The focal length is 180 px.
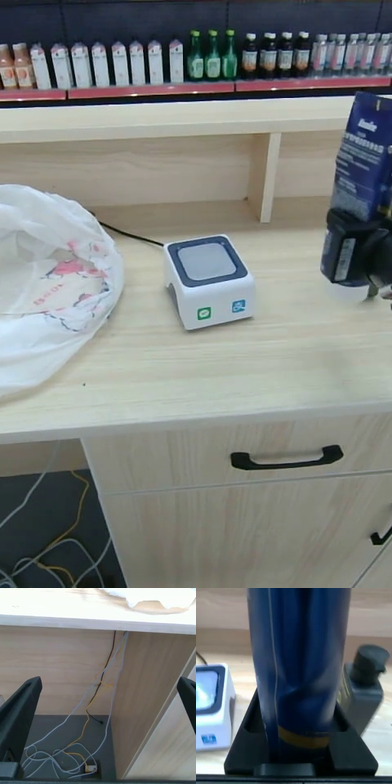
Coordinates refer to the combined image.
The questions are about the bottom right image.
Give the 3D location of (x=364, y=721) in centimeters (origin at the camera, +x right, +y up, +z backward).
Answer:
(8.0, -4.1, -21.3)

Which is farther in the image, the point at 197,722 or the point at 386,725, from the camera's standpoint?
the point at 386,725

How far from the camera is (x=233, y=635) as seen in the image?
0.477 m

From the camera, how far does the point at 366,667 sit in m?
0.189

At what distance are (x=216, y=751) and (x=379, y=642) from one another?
0.475 m

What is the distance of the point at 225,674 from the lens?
0.854 ft

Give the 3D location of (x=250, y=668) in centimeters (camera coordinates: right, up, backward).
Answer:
(-9.6, 3.7, -38.2)

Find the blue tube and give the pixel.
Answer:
(298,658)

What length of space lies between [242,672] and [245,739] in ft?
1.040

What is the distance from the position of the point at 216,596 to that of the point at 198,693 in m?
0.335

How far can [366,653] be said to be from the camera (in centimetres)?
18.8

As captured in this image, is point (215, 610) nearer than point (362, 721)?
No

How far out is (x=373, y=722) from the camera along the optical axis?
30.7cm

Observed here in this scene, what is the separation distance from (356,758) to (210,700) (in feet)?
0.686

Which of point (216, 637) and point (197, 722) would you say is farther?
point (216, 637)

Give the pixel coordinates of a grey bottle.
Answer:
[365,683]

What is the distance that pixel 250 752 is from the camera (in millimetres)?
68

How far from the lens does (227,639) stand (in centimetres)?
46.3

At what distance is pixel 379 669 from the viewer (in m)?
0.181
